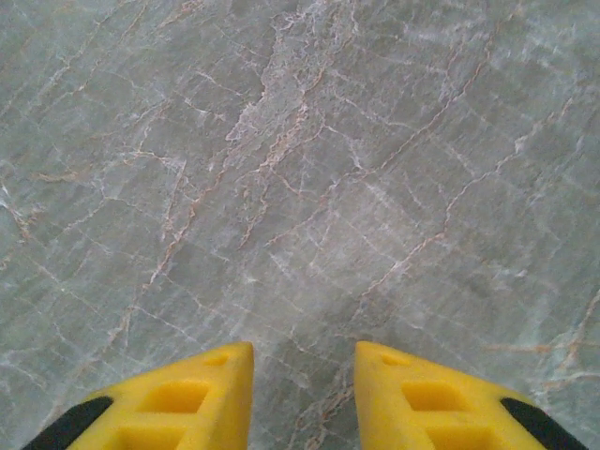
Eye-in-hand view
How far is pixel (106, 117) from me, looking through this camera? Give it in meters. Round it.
about 0.17 m
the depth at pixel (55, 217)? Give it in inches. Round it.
about 6 in
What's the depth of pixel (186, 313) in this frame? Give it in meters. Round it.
about 0.14 m
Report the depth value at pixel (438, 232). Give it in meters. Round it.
about 0.14 m
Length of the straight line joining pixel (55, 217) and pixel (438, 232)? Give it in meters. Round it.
about 0.16 m
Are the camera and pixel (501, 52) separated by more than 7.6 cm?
yes
